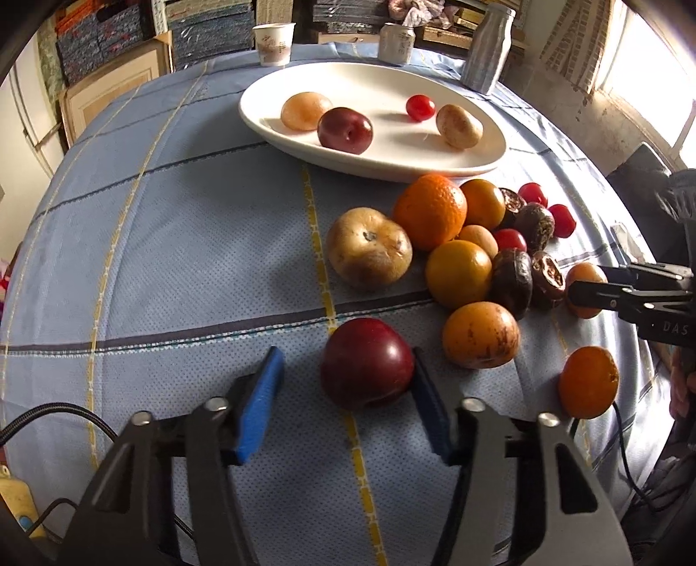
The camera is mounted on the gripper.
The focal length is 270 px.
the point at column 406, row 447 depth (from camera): 11.0 cm
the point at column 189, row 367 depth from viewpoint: 11.8 cm
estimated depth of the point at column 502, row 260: 12.5 cm
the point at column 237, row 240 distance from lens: 15.7 cm
